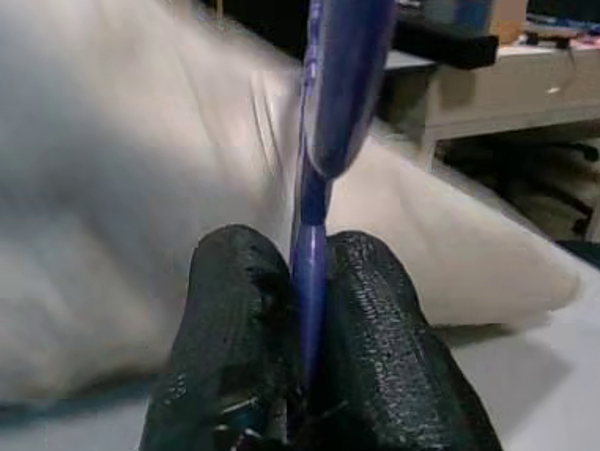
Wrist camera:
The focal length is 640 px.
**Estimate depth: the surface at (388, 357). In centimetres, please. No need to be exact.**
7

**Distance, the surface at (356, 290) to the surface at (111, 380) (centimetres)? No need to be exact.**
23

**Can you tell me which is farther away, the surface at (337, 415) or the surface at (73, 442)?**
surface at (73, 442)

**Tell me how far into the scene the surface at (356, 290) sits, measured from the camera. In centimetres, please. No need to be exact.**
8

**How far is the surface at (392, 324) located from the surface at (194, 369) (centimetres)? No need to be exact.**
2

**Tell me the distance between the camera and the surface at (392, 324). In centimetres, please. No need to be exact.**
7

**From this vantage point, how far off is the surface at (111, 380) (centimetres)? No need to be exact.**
28

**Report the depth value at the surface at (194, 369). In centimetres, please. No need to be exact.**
6

